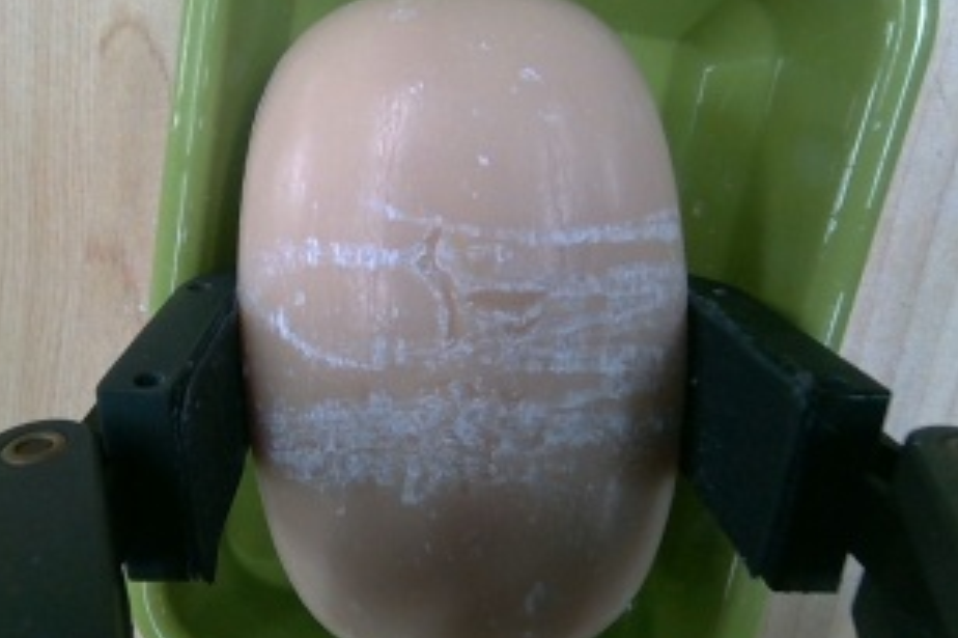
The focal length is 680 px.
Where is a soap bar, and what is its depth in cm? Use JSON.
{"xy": [465, 278], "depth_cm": 6.6}
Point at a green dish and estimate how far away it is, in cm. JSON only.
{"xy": [772, 23], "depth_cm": 9.6}
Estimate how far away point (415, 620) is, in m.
0.07
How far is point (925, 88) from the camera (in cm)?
11.1
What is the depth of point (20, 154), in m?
0.13
